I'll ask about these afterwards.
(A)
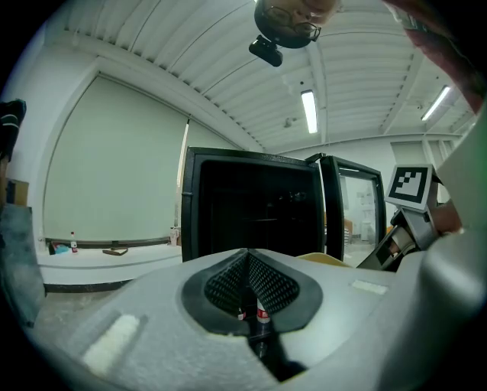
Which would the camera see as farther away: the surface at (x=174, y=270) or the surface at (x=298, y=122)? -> The surface at (x=298, y=122) is the farther one.
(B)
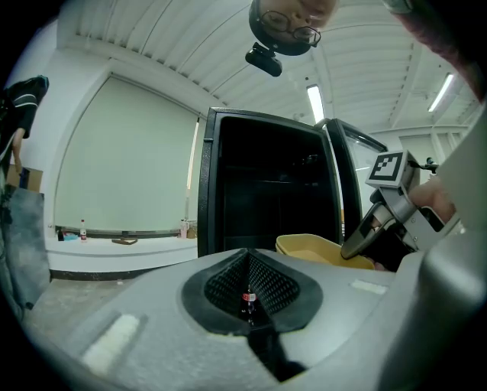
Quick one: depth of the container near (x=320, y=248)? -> The camera is 0.21 metres from the container near (x=320, y=248).
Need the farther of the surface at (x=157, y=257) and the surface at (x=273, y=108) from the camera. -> The surface at (x=273, y=108) sits farther back.
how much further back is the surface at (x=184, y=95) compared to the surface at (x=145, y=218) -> Depth difference is 0.21 metres.
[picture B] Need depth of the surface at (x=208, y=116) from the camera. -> 0.25 metres, roughly.
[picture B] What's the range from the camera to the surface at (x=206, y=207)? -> Depth: 0.22 metres.
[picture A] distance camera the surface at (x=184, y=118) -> Roughly 1.71 metres from the viewpoint.
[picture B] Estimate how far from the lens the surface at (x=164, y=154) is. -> Maybe 1.44 metres.
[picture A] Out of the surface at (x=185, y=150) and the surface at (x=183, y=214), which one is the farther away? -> I'd go with the surface at (x=185, y=150).
